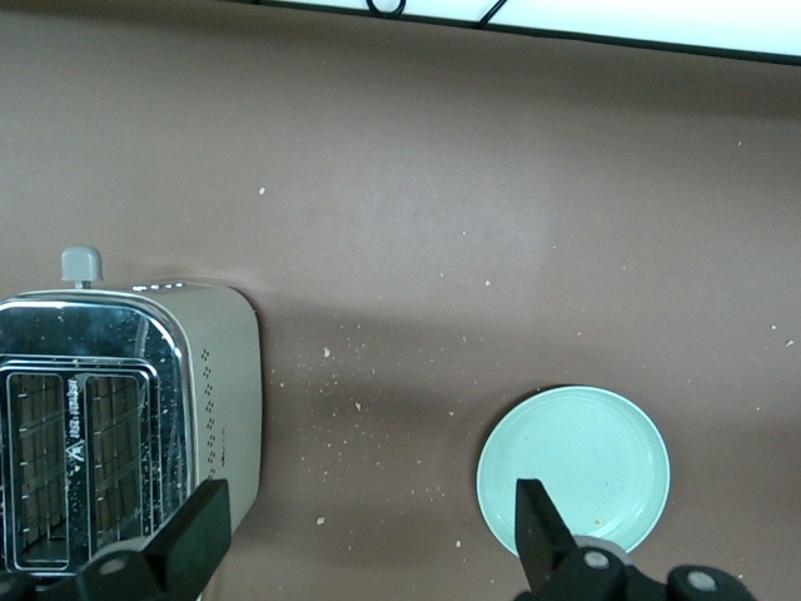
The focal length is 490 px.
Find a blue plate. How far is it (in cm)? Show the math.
Position in the image: (582, 438)
Edges: (479, 472), (669, 466)
Apparent span = √((669 - 479)² + (472 - 466)²) = 190 px
Physical span ≈ 19.7 cm
Distance = focal length × physical span / apparent span = 490 × 19.7 / 190 = 50.8 cm
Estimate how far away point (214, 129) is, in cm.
48.6
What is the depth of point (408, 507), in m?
0.523
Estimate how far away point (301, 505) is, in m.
0.523
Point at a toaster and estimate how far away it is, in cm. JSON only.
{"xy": [115, 403], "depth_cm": 36.2}
